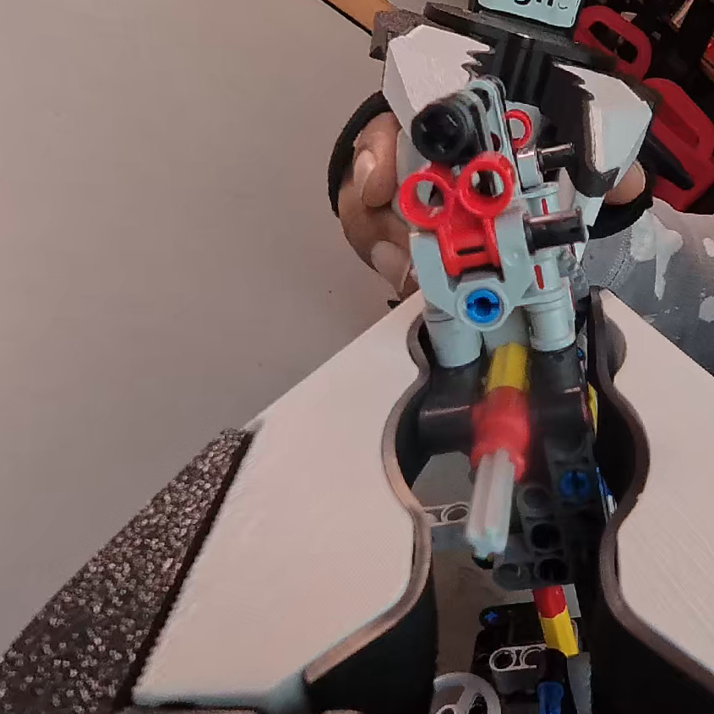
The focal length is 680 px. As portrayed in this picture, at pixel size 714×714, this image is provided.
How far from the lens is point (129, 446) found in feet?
0.780

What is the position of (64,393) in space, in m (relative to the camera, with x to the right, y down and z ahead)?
(-0.086, 0.011, 0.241)

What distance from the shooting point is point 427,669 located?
7.9cm

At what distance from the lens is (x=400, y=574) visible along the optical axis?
0.075m

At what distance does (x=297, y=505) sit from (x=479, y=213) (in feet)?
0.149

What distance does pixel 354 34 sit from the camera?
0.630 m

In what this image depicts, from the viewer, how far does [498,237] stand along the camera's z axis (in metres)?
0.096

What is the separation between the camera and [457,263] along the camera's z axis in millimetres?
99

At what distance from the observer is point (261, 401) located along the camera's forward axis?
0.904ft

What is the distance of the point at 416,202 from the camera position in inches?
3.84

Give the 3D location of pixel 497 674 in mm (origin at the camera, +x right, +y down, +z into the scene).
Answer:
(31, 67, 141)

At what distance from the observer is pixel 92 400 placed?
0.244 meters

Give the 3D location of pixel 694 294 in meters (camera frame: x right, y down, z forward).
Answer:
(0.212, -0.040, 0.391)
